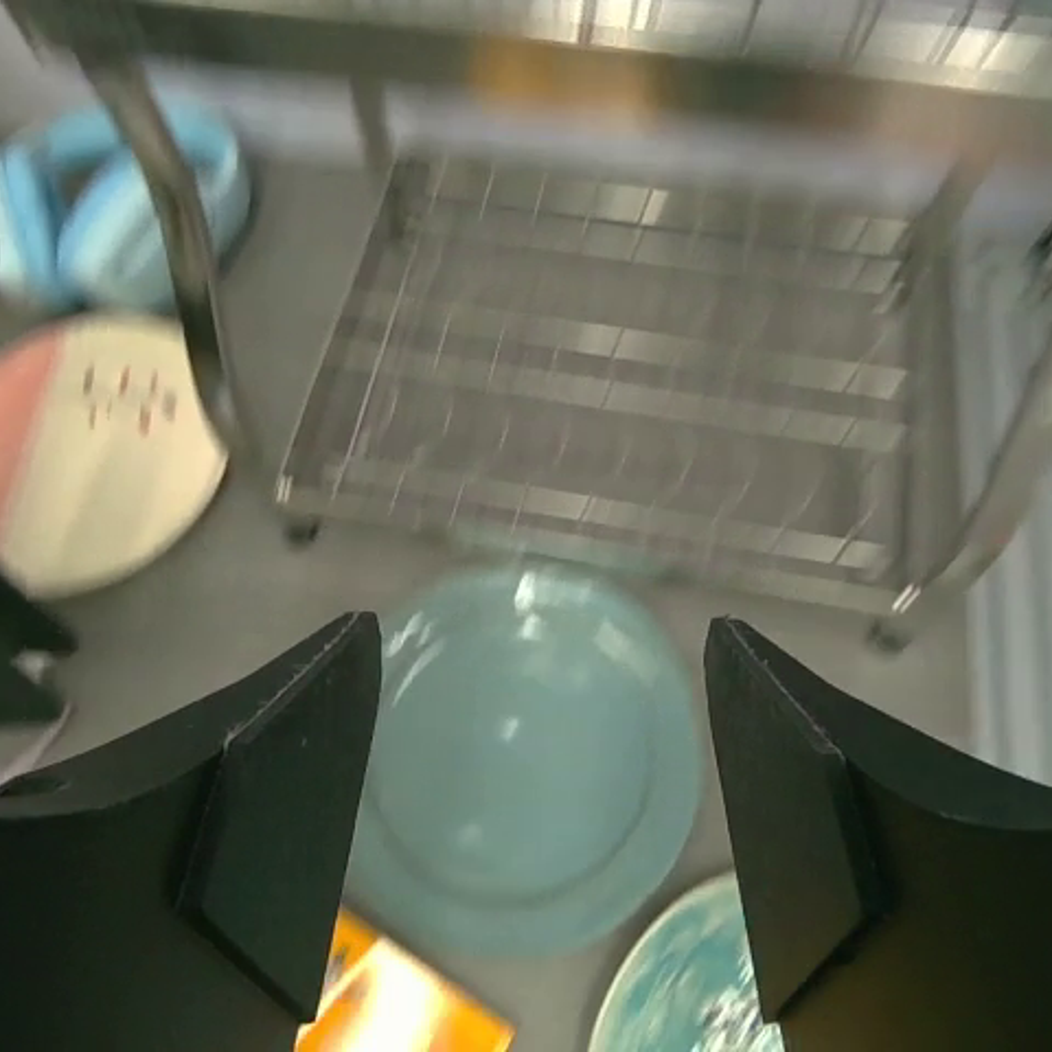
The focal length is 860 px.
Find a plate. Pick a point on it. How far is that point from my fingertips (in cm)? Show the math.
Where the fingertips would meet: pixel (539, 628), depth: about 14.9 cm
Plate: pixel (531, 794), depth: about 49.1 cm
Forward = object depth - fingertip depth = 49.1 - 14.9 = 34.2 cm
Right of the fingertips: about -1.1 cm
Down from the fingertips: about 13.6 cm
Straight-line distance = sqrt(forward^2 + right^2 + down^2) = sqrt(34.2^2 + (-1.1)^2 + 13.6^2) = 36.8 cm
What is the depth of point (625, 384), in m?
0.59
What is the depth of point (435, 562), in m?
0.55
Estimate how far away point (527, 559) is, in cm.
55.2
